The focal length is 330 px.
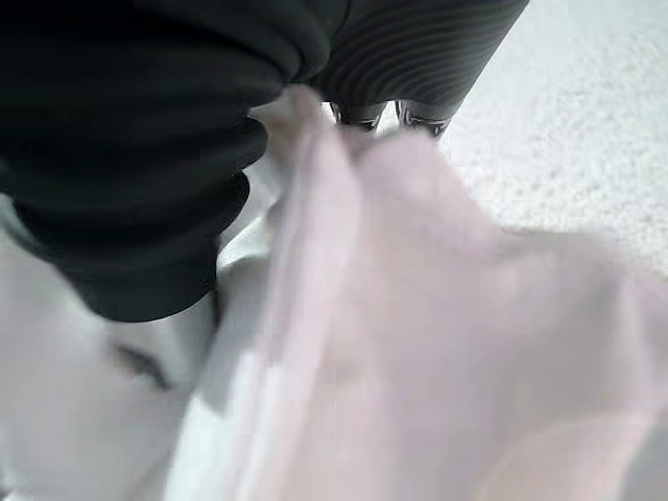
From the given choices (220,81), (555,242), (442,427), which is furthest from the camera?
(442,427)

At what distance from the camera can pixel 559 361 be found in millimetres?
140

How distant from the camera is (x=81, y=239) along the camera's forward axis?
0.064 m

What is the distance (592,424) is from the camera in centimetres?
13.0

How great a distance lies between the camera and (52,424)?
0.427 feet

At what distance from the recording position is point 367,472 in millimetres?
117

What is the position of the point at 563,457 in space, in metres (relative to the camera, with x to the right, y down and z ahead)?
(0.094, 0.075, 0.125)

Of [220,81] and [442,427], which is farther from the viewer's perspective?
[442,427]

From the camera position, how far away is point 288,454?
0.360 feet

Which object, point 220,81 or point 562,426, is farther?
point 562,426

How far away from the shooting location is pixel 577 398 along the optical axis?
0.135 meters

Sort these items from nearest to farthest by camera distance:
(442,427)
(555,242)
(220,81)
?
(220,81), (555,242), (442,427)

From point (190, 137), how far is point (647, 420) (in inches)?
7.24

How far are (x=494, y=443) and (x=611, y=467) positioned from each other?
4.3 cm

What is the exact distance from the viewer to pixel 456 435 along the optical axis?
0.126 metres

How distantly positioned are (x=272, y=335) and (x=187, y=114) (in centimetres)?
6.9

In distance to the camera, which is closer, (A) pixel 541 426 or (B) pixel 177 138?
(B) pixel 177 138

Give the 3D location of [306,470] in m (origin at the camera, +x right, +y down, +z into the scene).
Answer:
(-0.004, 0.071, 0.113)

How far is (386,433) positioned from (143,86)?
0.122 m

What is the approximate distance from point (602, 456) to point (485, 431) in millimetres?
45

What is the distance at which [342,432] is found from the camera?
0.115 m

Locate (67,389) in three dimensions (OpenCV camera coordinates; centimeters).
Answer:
(-10.3, 5.2, 13.4)

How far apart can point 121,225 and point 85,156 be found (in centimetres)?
1.4
